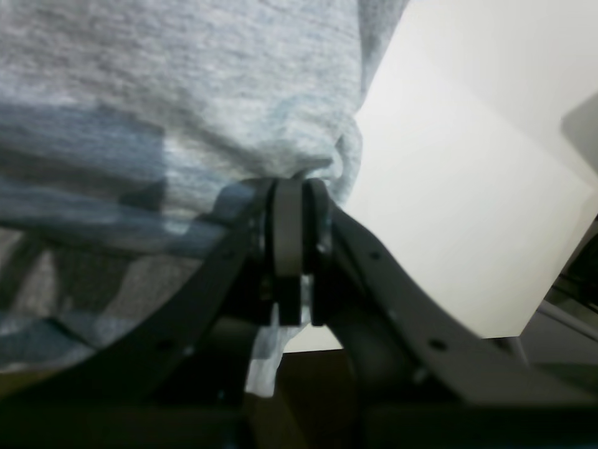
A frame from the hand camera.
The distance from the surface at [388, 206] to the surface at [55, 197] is 15.3 cm.
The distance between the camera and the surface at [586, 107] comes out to 24.3 cm.
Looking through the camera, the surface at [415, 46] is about 15.9 cm away.
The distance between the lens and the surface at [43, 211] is 11.5 cm.
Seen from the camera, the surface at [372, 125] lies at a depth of 16.7 cm.
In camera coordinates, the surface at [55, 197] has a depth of 11.6 cm.
